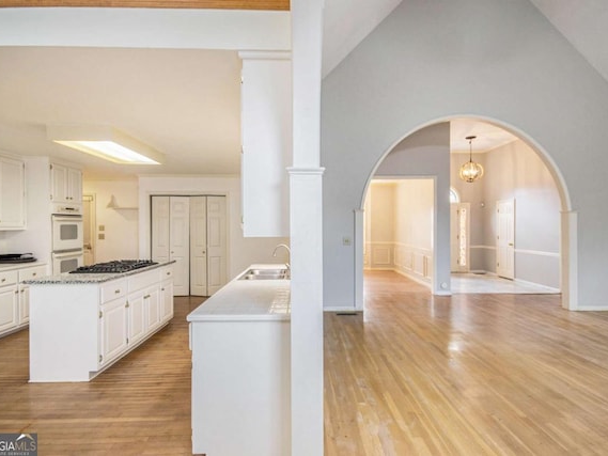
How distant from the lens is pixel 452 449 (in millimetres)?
1928

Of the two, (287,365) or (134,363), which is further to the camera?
(134,363)

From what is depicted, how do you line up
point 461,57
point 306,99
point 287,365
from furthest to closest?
point 461,57, point 287,365, point 306,99

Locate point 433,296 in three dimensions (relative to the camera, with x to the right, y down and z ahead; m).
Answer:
(2.44, 1.29, 6.09)

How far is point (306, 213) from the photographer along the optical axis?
5.18 feet

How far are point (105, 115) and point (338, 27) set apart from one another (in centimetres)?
302

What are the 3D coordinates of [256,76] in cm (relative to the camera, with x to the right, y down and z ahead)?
(-28, -89, 192)

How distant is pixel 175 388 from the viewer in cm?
278

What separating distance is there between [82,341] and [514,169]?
8.98 m

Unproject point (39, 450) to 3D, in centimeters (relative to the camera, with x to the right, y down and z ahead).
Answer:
(-164, 137, 205)

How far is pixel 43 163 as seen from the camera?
187 inches

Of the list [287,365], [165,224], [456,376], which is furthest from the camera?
[165,224]

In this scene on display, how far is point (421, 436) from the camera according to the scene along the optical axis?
2.05 metres

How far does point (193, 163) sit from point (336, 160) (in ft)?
7.44

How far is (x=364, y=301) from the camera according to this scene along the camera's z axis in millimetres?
5775

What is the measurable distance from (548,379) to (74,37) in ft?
14.0

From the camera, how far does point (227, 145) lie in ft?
13.3

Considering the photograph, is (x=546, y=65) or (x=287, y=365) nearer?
(x=287, y=365)

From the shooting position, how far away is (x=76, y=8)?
6.04 ft

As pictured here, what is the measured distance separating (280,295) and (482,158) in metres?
8.85

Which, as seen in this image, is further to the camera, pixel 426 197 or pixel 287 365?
pixel 426 197

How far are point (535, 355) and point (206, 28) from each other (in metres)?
4.10

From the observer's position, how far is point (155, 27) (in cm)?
185
